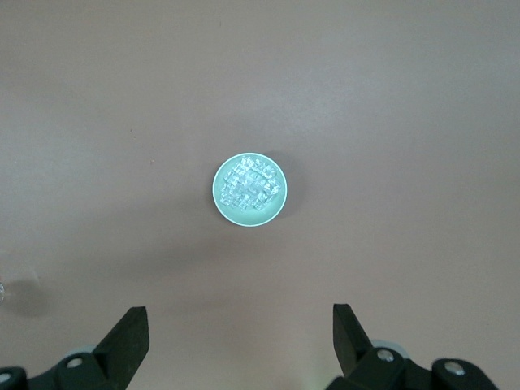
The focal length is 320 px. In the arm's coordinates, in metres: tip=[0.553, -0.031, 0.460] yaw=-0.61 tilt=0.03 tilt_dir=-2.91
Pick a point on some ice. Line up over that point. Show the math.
Ice: at (249, 187)
Going straight down, the gripper lands at: (258, 195)
Error right in the picture ~ -0.019 m
Error up in the picture ~ 0.016 m
Picture right, in the arm's axes = (cos(yaw), sin(yaw)) = (cos(-0.61), sin(-0.61)) = (0.820, -0.573)
Picture up, in the arm's axes = (-sin(yaw), cos(yaw)) = (0.573, 0.820)
Move = error right * picture right + error up * picture up = -0.019 * (0.820, -0.573) + 0.016 * (0.573, 0.820) = (-0.006, 0.024) m
Goal = tip + move = (0.553, -0.031) + (-0.006, 0.024) = (0.547, -0.007) m
Length of the move = sqrt((-0.006)**2 + 0.024**2) = 0.025 m
Lined up to begin with (within 0.02 m)? 0.025 >= 0.02, so no
